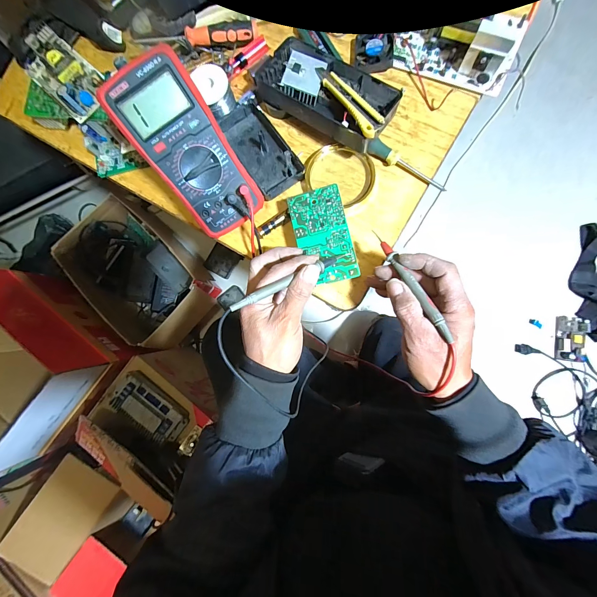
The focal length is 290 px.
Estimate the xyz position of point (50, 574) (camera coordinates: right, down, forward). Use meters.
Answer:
(-0.605, 0.674, 0.702)

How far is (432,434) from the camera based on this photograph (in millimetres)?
427

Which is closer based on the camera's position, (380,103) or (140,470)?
(380,103)

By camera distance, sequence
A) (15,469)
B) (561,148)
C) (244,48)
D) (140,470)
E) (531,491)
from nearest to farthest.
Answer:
(531,491) → (244,48) → (140,470) → (15,469) → (561,148)

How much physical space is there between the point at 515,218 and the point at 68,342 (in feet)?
4.124

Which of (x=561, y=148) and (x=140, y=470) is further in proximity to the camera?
(x=561, y=148)

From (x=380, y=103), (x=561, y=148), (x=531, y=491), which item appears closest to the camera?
(x=531, y=491)

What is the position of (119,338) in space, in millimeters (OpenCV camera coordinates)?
(-468, 104, 754)

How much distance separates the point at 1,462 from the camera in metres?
0.568

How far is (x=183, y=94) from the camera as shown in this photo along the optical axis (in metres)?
0.297

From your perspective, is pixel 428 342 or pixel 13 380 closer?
pixel 428 342

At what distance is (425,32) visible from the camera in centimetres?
37.8

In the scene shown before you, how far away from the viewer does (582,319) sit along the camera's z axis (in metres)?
0.804

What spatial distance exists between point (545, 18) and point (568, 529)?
1.346m

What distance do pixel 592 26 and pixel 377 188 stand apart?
3.704ft

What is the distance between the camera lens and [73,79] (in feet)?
1.240

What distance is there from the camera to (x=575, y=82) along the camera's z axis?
876 mm

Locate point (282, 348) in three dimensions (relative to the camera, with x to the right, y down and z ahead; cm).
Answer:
(-1.6, 5.0, 28.7)

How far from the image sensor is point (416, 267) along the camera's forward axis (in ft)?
0.949

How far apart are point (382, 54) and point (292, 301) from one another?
1.158ft

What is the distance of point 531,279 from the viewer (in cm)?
85.0

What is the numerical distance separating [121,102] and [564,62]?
1.263 metres

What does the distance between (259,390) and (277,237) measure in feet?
0.664
